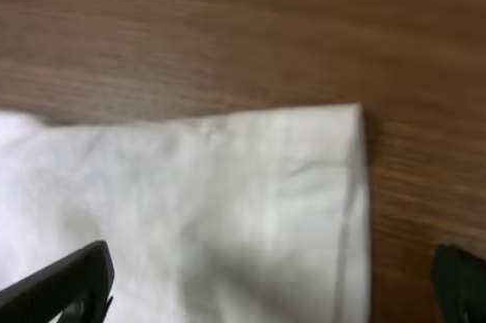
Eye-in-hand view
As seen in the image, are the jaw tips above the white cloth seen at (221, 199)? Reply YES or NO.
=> NO
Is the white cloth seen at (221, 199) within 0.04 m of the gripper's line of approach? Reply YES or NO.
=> YES
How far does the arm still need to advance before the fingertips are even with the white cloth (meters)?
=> 0.028 m
